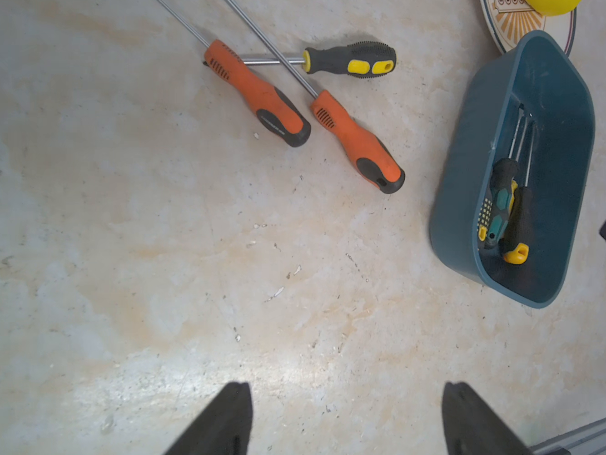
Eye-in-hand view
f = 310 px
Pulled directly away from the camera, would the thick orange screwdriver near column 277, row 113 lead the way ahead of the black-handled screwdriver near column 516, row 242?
No.

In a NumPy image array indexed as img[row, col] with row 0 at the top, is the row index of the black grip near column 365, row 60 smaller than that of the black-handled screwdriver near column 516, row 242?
Yes.

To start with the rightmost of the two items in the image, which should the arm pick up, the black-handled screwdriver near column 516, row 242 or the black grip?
The black-handled screwdriver.

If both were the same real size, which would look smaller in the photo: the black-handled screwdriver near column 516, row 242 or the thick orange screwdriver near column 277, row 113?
The black-handled screwdriver.

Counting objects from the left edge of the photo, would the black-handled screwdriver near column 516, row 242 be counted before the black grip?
No.

